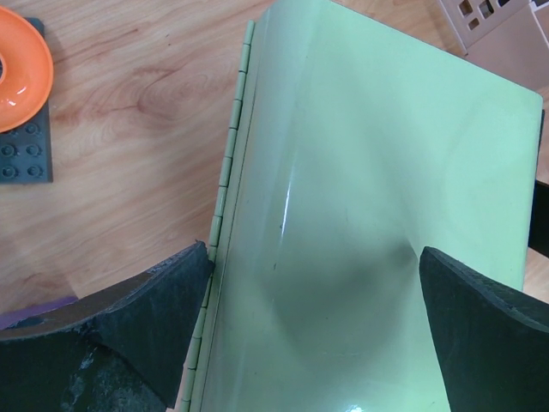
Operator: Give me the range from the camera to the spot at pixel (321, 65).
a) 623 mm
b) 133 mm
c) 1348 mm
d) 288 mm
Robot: b
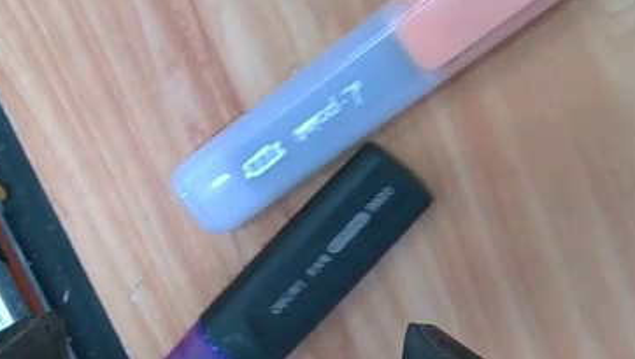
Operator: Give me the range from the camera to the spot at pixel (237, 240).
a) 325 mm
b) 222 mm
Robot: b
